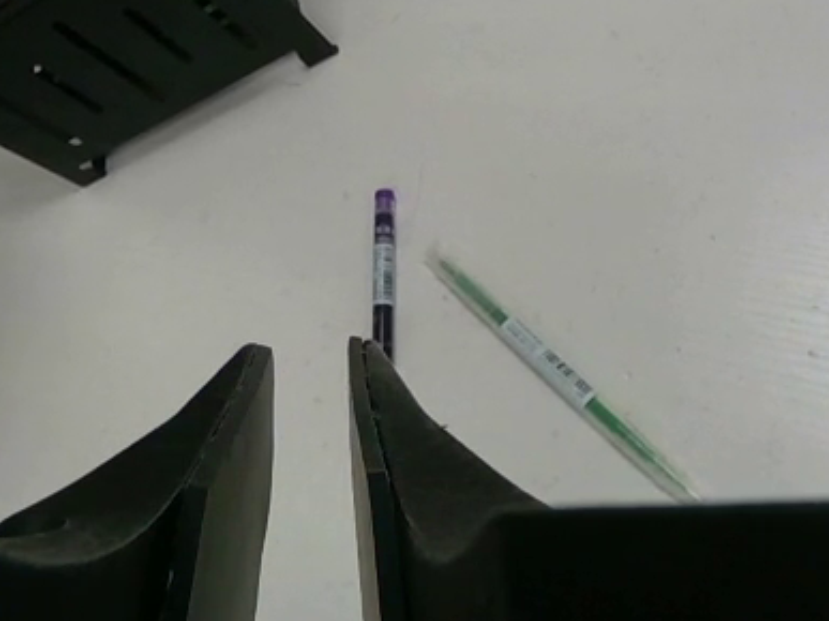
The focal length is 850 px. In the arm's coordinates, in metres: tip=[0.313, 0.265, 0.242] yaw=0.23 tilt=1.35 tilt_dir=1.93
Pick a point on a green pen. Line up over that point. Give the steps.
Green pen: at (510, 328)
Spot straight below the gripper: (610, 510)
Error right in the picture: about -0.030 m
Error up in the picture: about 0.076 m
Picture right, in the arm's axes = (cos(yaw), sin(yaw)) = (cos(0.23), sin(0.23)) = (0.974, 0.228)
Picture up, in the arm's axes = (-sin(yaw), cos(yaw)) = (-0.228, 0.974)
Move = error right * picture right + error up * picture up = -0.030 * (0.974, 0.228) + 0.076 * (-0.228, 0.974) = (-0.047, 0.067) m
Goal = tip + move = (0.313, 0.265) + (-0.047, 0.067) = (0.266, 0.332) m
Distance to move = sqrt((-0.047)^2 + 0.067^2) = 0.082 m
Already lined up (within 0.02 m)? 0.082 >= 0.02, so no
